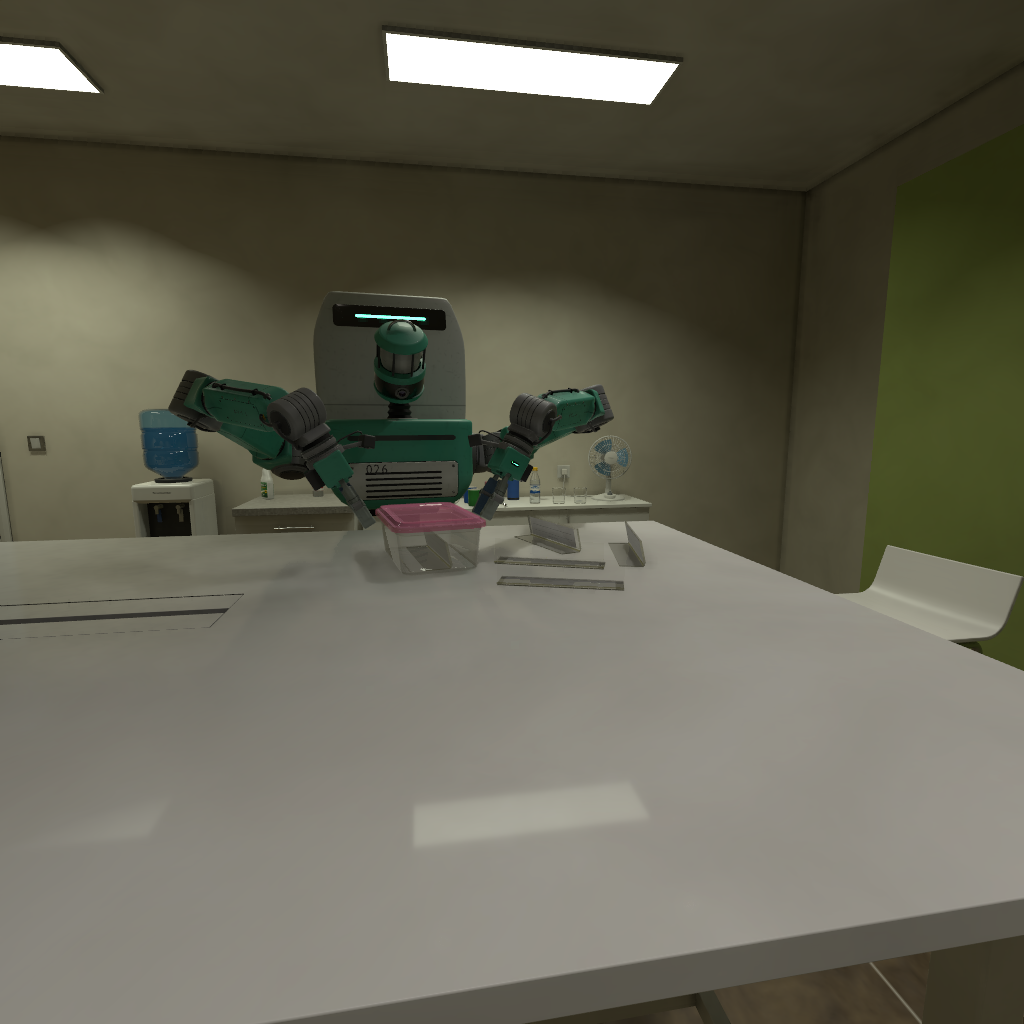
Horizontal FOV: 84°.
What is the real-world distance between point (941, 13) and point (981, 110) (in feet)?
2.314

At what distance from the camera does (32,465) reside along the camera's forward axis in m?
3.218

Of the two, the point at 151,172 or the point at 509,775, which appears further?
the point at 151,172

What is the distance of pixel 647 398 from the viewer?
12.309ft

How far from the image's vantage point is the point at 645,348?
369.8 centimetres

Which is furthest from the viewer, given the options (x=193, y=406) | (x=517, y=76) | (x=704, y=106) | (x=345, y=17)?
(x=704, y=106)

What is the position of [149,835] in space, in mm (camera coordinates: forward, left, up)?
(360, 231, -207)

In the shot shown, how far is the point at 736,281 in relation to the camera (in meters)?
3.731

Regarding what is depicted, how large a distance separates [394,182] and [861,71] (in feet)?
7.766

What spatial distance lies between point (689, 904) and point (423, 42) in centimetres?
285.0

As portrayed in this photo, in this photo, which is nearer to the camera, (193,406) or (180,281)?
(193,406)

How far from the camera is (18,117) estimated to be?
2.791 metres

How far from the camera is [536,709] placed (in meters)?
0.517

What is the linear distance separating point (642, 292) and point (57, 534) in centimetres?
384.0

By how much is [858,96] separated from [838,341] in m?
1.284

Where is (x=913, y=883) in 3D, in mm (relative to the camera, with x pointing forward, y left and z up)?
(320, -228, -211)

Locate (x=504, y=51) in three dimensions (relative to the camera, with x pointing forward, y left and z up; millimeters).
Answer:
(2277, 30, 1860)

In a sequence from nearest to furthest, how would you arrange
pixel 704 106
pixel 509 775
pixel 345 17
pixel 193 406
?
pixel 509 775 → pixel 193 406 → pixel 345 17 → pixel 704 106

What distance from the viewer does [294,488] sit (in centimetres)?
347.1

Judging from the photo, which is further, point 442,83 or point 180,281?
point 180,281

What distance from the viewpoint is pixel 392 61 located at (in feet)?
7.668

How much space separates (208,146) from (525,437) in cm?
320.2

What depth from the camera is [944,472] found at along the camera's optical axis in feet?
6.309
